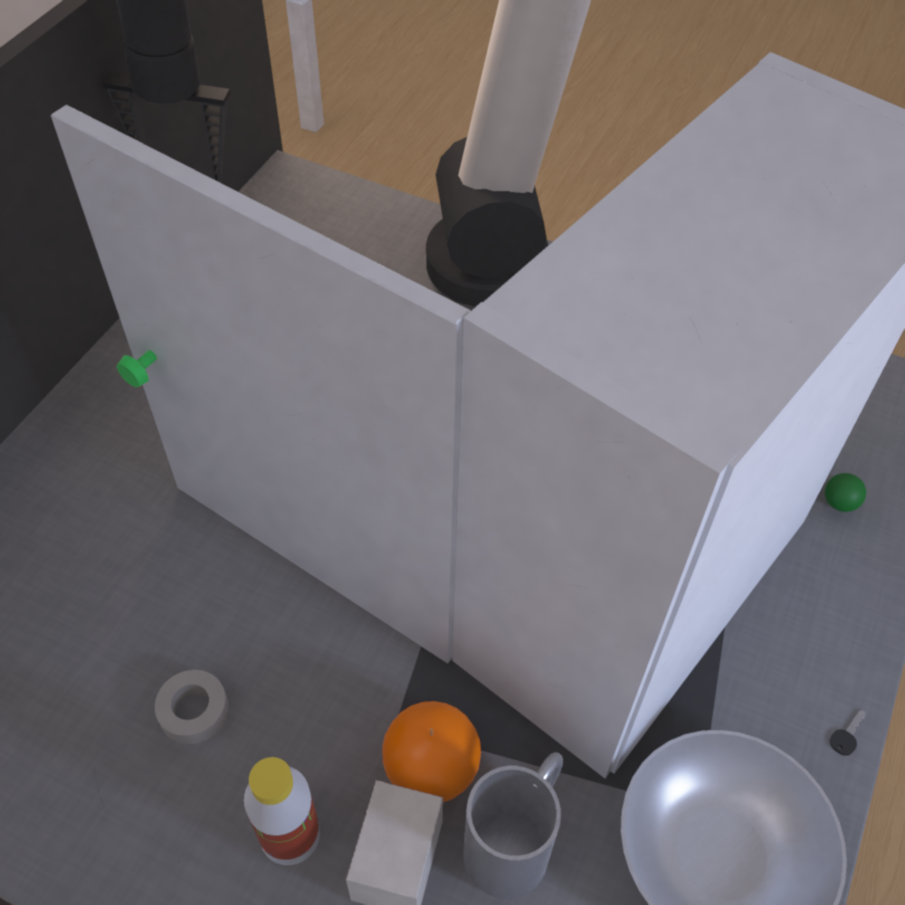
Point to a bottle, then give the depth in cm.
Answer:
(281,812), 75.0 cm

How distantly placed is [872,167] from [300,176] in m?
0.828

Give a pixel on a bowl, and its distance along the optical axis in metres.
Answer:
(730, 826), 0.848 metres

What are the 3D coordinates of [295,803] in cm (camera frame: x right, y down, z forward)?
(-11.3, 25.3, 75.6)

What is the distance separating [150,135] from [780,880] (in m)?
0.935

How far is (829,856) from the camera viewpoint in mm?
808

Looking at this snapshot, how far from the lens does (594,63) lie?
3040mm

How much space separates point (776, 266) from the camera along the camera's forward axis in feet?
2.023

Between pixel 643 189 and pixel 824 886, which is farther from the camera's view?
pixel 824 886

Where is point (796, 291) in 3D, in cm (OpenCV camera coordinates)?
(19.9, -9.3, 60.4)

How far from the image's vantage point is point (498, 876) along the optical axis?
77.1 centimetres

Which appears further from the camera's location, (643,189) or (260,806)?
(260,806)

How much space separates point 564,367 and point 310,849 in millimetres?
476

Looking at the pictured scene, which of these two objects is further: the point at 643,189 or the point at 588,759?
the point at 588,759

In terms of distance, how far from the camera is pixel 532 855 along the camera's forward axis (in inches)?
28.92

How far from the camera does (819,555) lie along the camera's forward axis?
1.009 meters

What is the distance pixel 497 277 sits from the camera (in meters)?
1.177

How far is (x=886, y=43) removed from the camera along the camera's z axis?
3.124 metres

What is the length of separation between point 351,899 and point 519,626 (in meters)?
0.249
